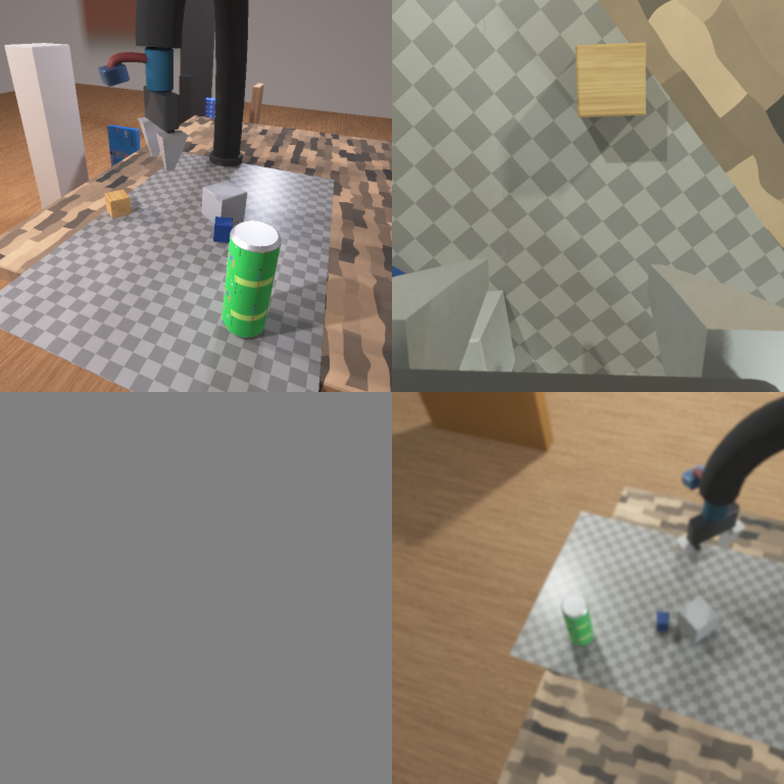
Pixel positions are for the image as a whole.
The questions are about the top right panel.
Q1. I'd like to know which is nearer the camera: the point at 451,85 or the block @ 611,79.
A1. the block @ 611,79

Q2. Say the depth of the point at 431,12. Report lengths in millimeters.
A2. 218 millimeters

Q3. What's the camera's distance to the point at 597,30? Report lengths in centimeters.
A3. 22.0 centimeters

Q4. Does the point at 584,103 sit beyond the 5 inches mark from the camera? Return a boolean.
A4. true

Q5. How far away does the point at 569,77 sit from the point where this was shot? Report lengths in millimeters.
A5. 226 millimeters

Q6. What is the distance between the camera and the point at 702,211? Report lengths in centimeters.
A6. 24.7 centimeters

